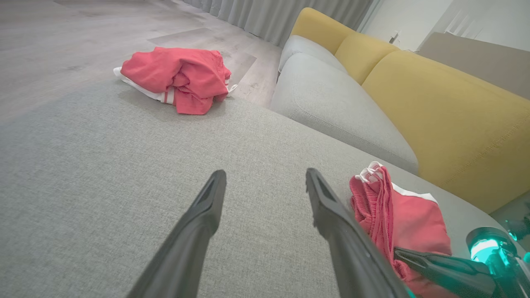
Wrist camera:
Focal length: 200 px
How far away from the viewer does the garment at [186, 73] sit?
(a) 11.4 in
(b) 16.6 in
(c) 24.0 in
(d) 7.9 in
a
Determine the physical width of the garment at [186, 73].
(a) 3.2 in
(b) 5.5 in
(c) 1.8 in
a
